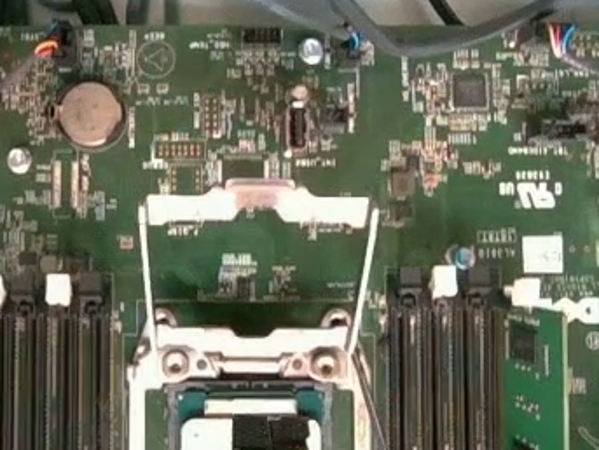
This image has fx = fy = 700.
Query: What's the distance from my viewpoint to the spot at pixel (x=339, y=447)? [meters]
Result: About 0.22 m.
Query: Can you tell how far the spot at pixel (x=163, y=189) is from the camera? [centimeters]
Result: About 22 cm.
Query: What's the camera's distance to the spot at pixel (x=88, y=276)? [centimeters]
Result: About 21 cm.
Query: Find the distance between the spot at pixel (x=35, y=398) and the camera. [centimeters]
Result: About 21 cm.
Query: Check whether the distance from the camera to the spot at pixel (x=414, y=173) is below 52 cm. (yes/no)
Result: Yes.
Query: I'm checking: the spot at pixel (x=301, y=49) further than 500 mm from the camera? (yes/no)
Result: No.
